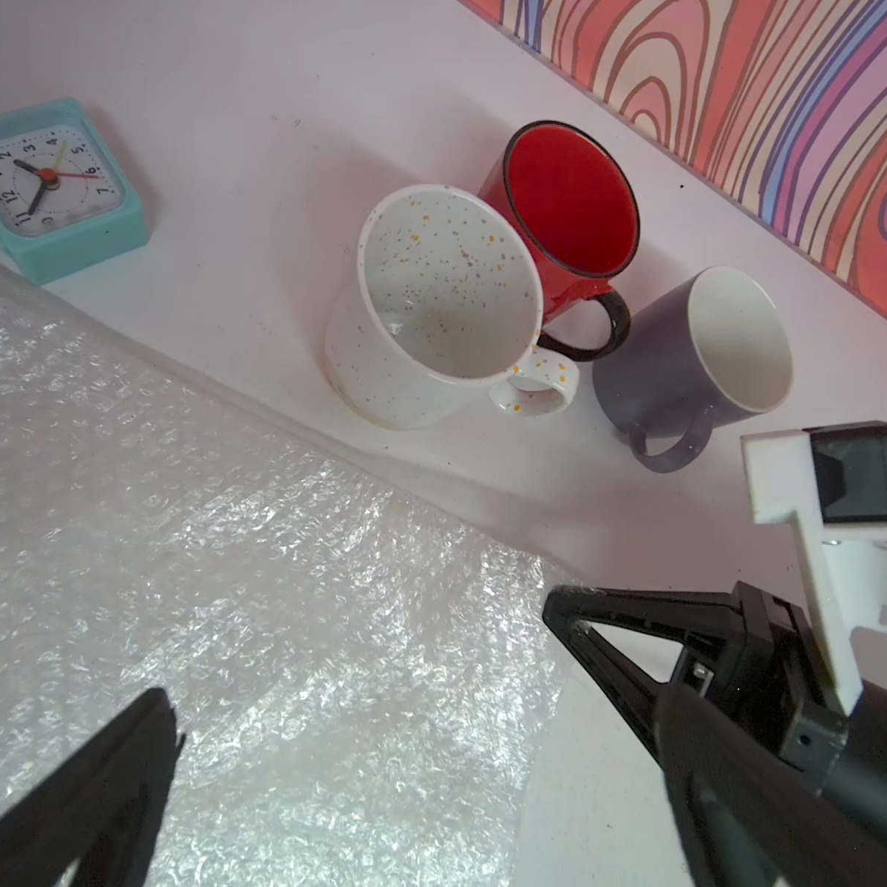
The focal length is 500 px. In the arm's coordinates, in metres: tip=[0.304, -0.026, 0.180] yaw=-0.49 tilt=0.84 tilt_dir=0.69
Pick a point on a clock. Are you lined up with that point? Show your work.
Clock: pixel (43, 189)
Where the gripper would land if lowered vertically: (281, 645)
Error right in the image ≈ -0.123 m
Error up in the image ≈ 0.186 m
Image right, in the arm's axes = (cos(yaw), sin(yaw)) = (cos(-0.49), sin(-0.49)) = (0.882, -0.471)
Image up, in the arm's axes = (-sin(yaw), cos(yaw)) = (0.471, 0.882)
Move = error right × image right + error up × image up = -0.123 × (0.882, -0.471) + 0.186 × (0.471, 0.882) = (-0.021, 0.222) m
Target = tip + move = (0.304, -0.026) + (-0.021, 0.222) = (0.283, 0.196) m
Length of the move = √((-0.021)² + 0.222²) = 0.223 m
Lined up (within 0.02 m)? 0.223 ≥ 0.02, so no
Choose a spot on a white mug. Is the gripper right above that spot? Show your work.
White mug: pixel (375, 368)
Where the gripper would land if lowered vertically: (281, 645)
Error right in the image ≈ 0.020 m
Error up in the image ≈ 0.107 m
Image right, in the arm's axes = (cos(yaw), sin(yaw)) = (cos(-0.49), sin(-0.49)) = (0.882, -0.471)
Image up, in the arm's axes = (-sin(yaw), cos(yaw)) = (0.471, 0.882)
Move = error right × image right + error up × image up = 0.020 × (0.882, -0.471) + 0.107 × (0.471, 0.882) = (0.068, 0.085) m
Target = tip + move = (0.304, -0.026) + (0.068, 0.085) = (0.372, 0.059) m
Length of the move = √(0.068² + 0.085²) = 0.109 m
Lined up (within 0.02 m)? 0.109 ≥ 0.02, so no
